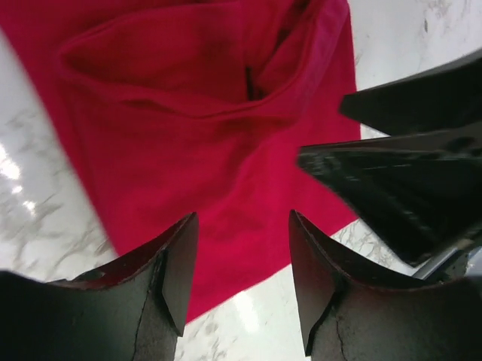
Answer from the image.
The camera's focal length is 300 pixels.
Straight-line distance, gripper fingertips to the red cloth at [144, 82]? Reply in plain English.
9.9 centimetres, roughly.
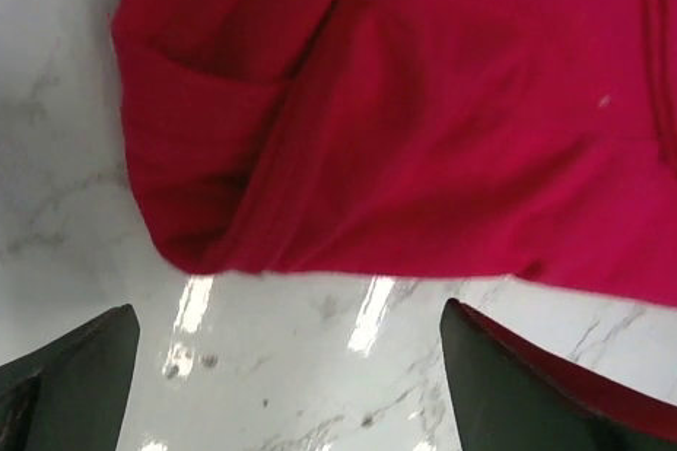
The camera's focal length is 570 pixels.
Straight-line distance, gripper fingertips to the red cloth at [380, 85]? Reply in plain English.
6.5 centimetres, roughly.
